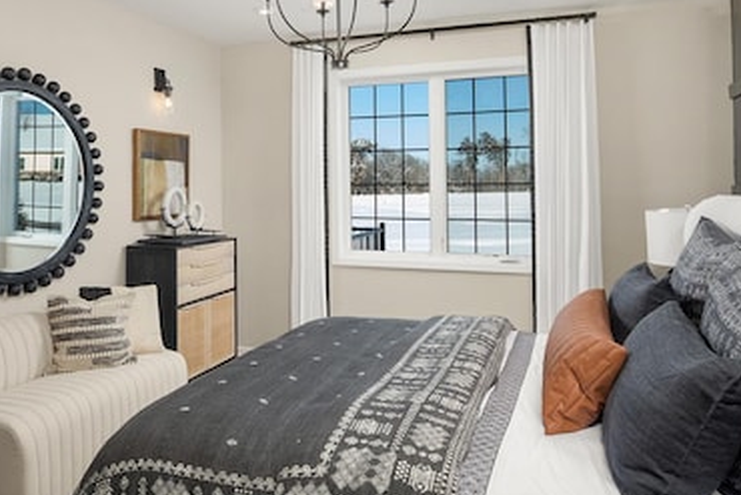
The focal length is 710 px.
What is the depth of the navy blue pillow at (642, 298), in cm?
254.1
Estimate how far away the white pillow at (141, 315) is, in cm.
393.8
